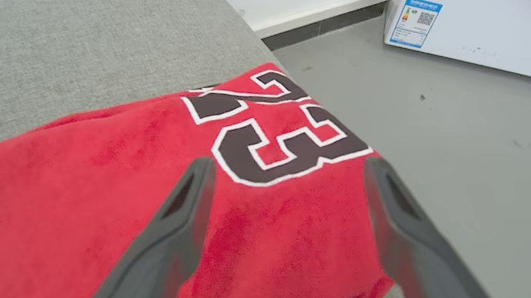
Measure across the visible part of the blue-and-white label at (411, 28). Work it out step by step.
Actual size ~ 10.9 cm
Edges: (403, 46), (425, 1)
Apparent size = sqrt((425 - 403)**2 + (46 - 1)**2) = 50 px
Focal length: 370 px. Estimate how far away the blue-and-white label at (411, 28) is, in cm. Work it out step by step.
Distance = focal length * actual size / apparent size = 370 * 10.9 / 50 = 80.7 cm
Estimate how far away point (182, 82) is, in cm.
24.3
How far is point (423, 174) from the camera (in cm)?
69.6
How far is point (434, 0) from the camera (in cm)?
79.1
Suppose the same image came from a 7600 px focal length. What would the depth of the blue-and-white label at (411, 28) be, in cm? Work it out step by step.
Distance = focal length * actual size / apparent size = 7600 * 10.9 / 50 = 1656.8 cm
